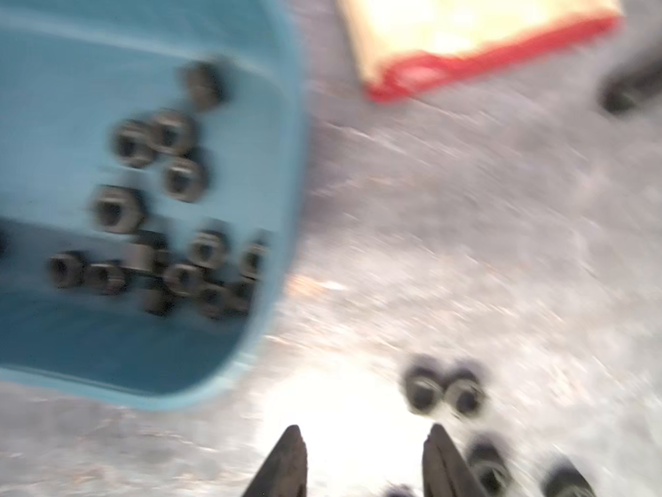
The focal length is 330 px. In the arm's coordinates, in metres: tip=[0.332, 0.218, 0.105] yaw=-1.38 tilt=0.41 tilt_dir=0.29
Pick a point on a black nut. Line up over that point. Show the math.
Black nut: pixel (119, 210)
Spot straight below the gripper: (368, 346)
Gap right in the picture ≈ -0.136 m
Gap up in the picture ≈ 0.070 m
Picture right, in the arm's axes = (cos(yaw), sin(yaw)) = (cos(-1.38), sin(-1.38)) = (0.190, -0.982)
Picture up, in the arm's axes = (-sin(yaw), cos(yaw)) = (0.982, 0.190)
Move = gap right * picture right + gap up * picture up = -0.136 * (0.190, -0.982) + 0.070 * (0.982, 0.190) = (0.043, 0.147) m
Goal = tip + move = (0.332, 0.218) + (0.043, 0.147) = (0.375, 0.365) m
Length of the move = sqrt(0.043^2 + 0.147^2) = 0.153 m
Lined up before the move (within 0.02 m)? 0.153 >= 0.02, so no
